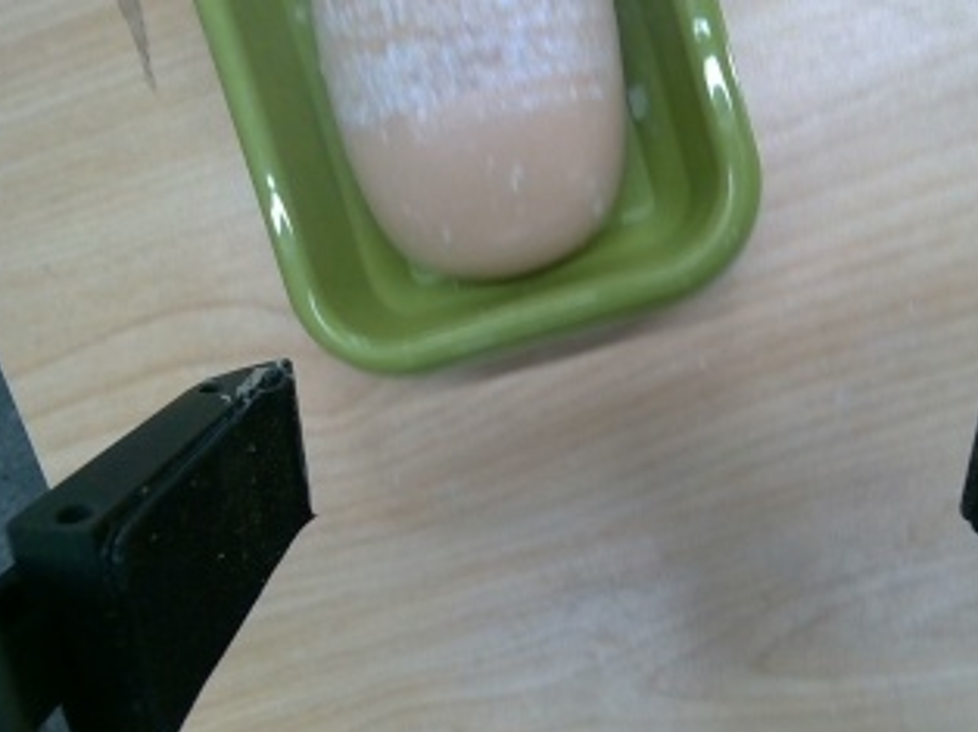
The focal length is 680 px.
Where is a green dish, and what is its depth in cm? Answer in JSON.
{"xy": [397, 319], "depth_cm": 14.0}
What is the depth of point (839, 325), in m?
0.156
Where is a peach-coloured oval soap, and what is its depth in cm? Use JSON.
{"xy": [474, 85], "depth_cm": 12.1}
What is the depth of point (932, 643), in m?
0.164
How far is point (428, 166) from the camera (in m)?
0.125
